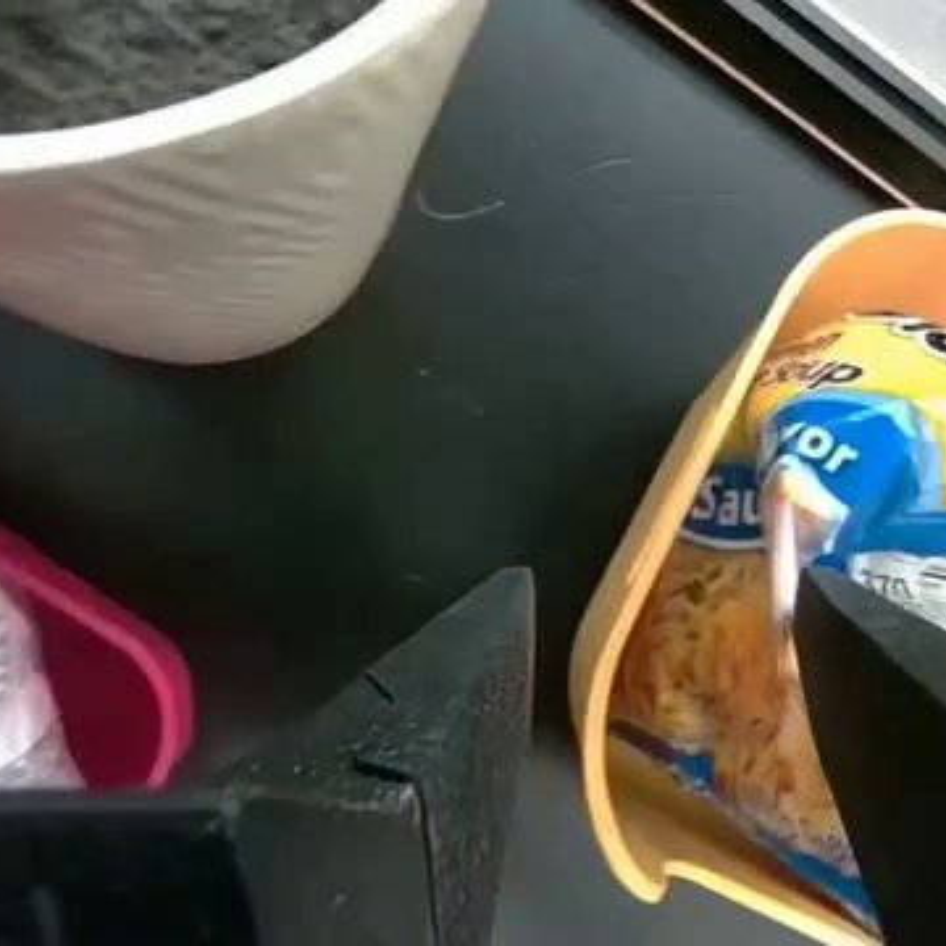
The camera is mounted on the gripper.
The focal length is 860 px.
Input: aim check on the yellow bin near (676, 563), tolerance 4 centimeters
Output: Yes
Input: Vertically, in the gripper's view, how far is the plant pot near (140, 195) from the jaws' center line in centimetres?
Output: up: 5.1
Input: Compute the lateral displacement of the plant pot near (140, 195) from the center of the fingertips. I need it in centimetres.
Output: left: 5.9
